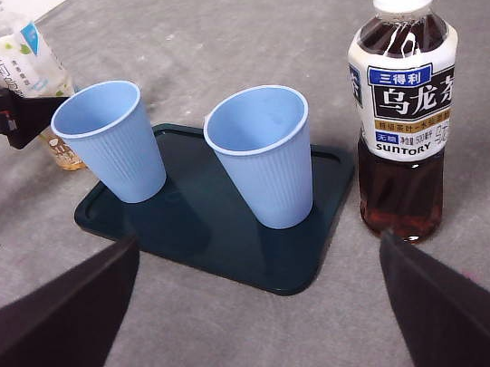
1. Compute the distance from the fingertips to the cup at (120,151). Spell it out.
twenty-eight centimetres
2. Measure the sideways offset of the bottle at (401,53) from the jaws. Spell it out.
eight centimetres to the right
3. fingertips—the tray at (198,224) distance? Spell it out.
twenty-seven centimetres
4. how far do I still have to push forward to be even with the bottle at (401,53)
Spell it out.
twelve centimetres
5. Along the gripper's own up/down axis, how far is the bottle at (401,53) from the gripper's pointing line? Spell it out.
four centimetres up
